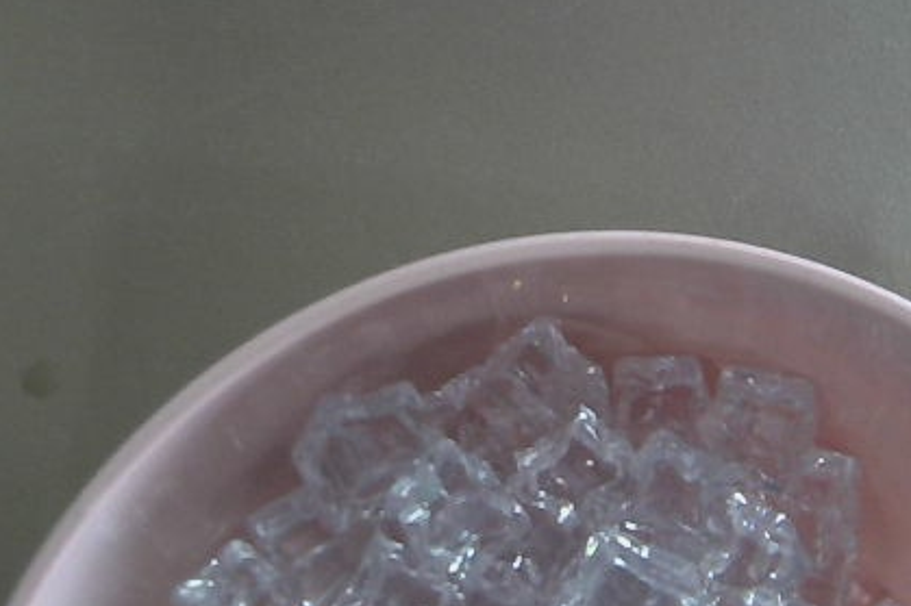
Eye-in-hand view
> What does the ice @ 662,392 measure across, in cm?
approx. 2.0 centimeters
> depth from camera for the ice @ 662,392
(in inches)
approx. 8.4 inches
